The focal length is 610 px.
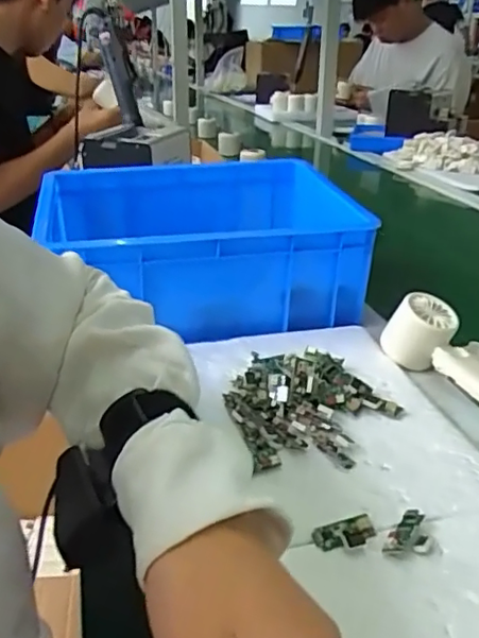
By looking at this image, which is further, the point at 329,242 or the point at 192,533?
the point at 329,242

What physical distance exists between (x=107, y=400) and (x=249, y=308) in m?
0.293

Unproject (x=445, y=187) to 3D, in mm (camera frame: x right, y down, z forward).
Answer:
(434, -277, 1272)

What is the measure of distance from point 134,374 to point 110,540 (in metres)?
0.087

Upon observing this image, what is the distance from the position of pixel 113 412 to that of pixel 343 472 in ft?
0.608

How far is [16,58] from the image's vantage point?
116.4 centimetres

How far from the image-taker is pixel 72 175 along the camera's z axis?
2.439ft

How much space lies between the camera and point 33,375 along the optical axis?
35.2cm

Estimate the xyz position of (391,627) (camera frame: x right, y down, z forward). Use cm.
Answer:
(7.9, 16.1, 32.2)

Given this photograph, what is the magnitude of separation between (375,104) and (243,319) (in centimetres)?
131.3

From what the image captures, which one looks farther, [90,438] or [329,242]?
[329,242]

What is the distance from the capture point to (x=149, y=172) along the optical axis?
2.510 ft

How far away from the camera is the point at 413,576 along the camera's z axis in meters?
0.353

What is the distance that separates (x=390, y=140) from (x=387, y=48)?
81.1 centimetres

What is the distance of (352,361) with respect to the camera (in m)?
0.568

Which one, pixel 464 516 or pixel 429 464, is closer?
pixel 464 516

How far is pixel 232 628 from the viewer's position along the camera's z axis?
0.237 metres

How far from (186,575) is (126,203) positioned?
22.67 inches

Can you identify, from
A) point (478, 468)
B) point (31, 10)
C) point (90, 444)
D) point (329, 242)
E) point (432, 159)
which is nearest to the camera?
point (90, 444)

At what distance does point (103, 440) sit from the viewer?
1.102 ft

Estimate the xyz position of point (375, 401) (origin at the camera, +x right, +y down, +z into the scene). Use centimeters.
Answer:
(11.1, 6.8, 49.8)

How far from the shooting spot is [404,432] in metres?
0.475

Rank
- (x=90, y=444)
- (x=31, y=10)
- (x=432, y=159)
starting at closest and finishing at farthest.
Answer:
(x=90, y=444) < (x=31, y=10) < (x=432, y=159)
